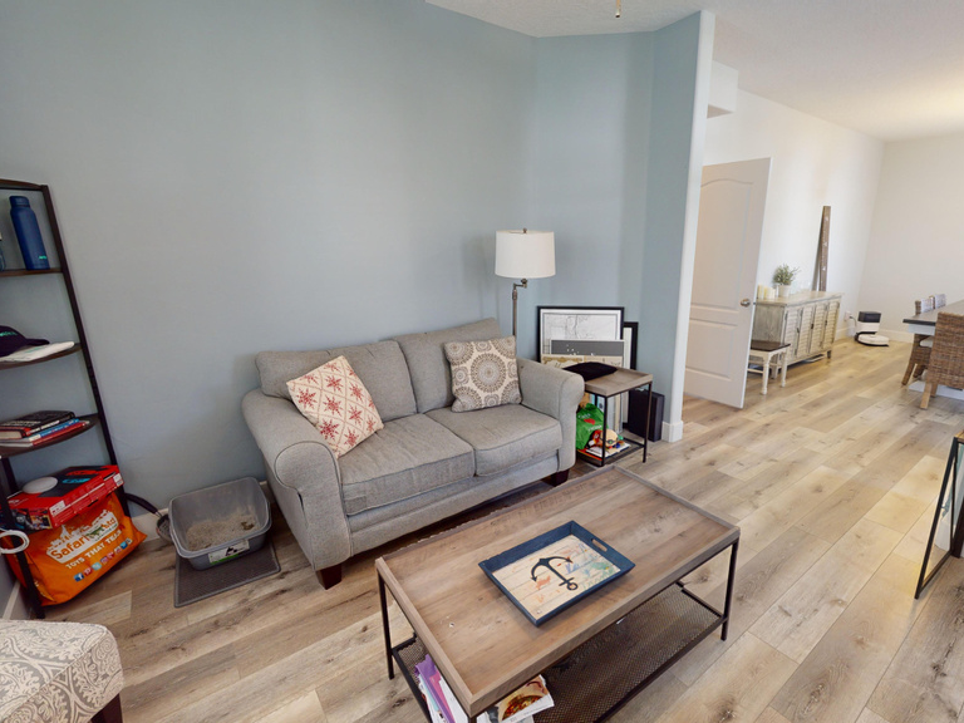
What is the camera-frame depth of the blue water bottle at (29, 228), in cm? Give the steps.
Opposite edges: (17, 195), (39, 270)
Actual size across the view ~ 29.3 cm
Apparent size = sqrt((39 - 17)**2 + (270 - 195)**2) = 78 px
Focal length ~ 470 px
Distance = focal length * actual size / apparent size = 470 * 29.3 / 78 = 176.6 cm
